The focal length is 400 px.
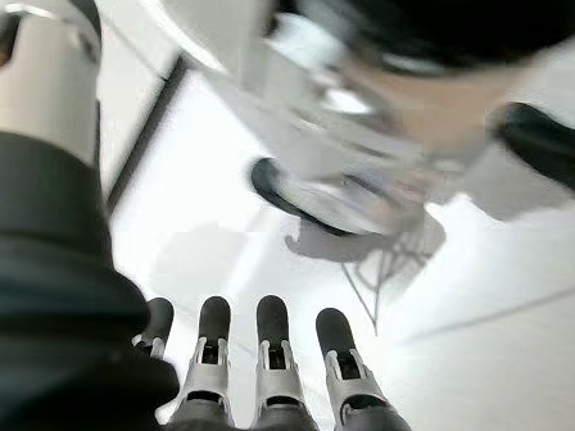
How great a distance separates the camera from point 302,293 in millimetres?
616

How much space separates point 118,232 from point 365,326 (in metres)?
0.411

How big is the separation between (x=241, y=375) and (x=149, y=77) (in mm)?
453

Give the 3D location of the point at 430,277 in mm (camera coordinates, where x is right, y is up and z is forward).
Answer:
(197, -89, 607)

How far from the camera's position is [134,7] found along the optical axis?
48.2cm

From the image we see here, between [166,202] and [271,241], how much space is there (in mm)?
187

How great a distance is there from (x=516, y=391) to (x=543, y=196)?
0.262m

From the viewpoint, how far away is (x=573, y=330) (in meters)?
0.588

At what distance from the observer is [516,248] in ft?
2.001

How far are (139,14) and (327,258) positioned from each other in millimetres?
415

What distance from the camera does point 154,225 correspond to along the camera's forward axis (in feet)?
2.102

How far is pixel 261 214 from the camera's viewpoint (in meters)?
0.638

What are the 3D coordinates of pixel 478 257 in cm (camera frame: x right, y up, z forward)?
(25.7, -5.9, 60.9)

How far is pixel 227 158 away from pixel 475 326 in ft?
1.406

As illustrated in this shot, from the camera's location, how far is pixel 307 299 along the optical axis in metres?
0.614

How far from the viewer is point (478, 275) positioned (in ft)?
1.986

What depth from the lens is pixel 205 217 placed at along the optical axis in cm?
64.0

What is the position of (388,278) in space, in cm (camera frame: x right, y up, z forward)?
(14.1, -9.3, 61.0)
